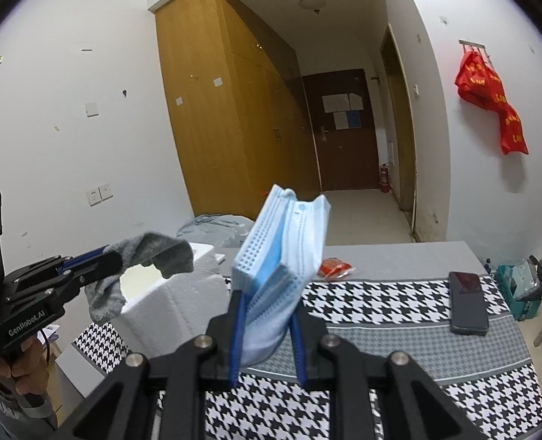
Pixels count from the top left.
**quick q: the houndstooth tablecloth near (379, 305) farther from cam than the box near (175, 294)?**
Yes.

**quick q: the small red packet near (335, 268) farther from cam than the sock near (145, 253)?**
Yes.

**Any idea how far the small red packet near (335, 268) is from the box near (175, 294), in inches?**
12.6 in.

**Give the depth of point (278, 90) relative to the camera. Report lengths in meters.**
2.232 m.

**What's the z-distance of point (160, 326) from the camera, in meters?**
0.253 m.

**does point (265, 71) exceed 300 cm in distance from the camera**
No.

